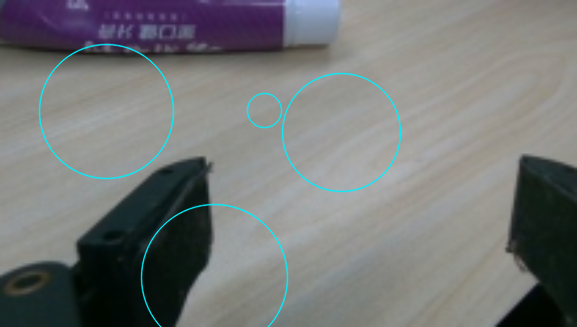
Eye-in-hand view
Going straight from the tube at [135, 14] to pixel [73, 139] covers 2.1 in.
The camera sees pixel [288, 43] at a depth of 6.8 in.
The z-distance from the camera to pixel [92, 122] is 6.1 in.
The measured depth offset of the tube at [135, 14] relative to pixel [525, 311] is 1.4 in.
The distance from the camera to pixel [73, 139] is 6.0 in.
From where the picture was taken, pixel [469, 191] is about 5.8 in away.
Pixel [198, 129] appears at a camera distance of 6.2 in.
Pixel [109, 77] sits 6.6 in from the camera.
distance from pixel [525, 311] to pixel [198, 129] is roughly 5.1 in
